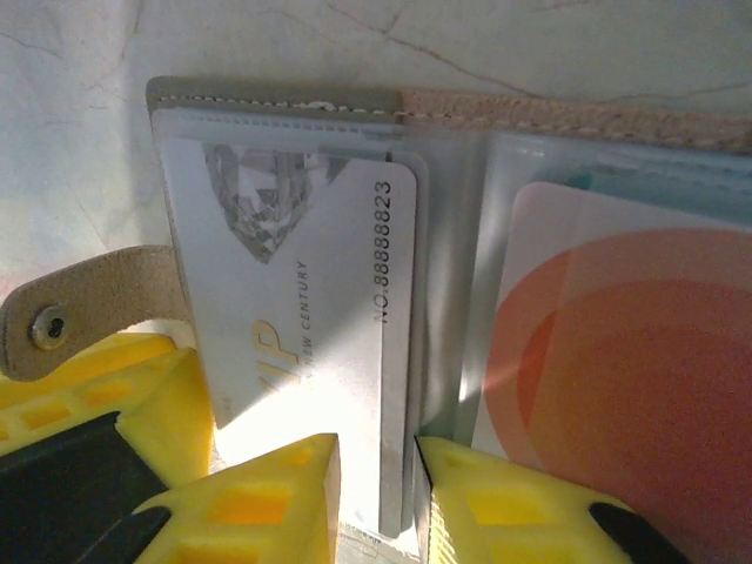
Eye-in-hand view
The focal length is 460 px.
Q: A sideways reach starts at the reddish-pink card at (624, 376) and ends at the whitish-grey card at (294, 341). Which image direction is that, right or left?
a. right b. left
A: b. left
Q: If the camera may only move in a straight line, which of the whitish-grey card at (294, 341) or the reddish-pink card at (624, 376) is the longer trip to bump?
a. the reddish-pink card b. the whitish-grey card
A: b. the whitish-grey card
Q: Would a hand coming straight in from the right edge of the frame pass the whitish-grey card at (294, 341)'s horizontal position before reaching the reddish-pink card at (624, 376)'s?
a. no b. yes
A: a. no
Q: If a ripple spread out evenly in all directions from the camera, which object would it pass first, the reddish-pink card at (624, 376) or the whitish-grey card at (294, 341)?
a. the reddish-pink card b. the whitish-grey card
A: a. the reddish-pink card
